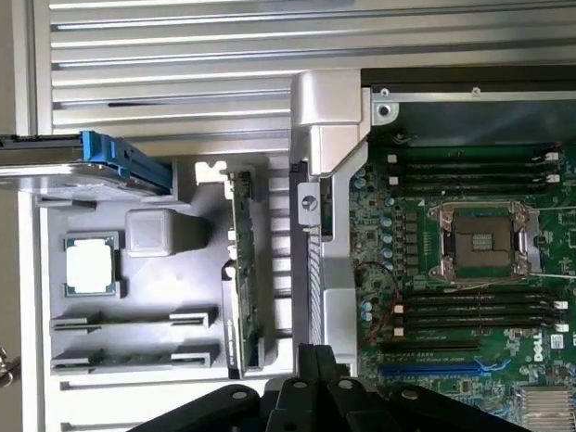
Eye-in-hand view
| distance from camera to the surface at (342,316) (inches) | 7.5 |
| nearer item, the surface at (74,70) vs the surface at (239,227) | surface at (239,227) |
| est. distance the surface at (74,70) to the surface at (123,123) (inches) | 3.0 |
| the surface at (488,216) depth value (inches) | 13.6 |
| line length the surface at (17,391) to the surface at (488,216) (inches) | 19.6 |
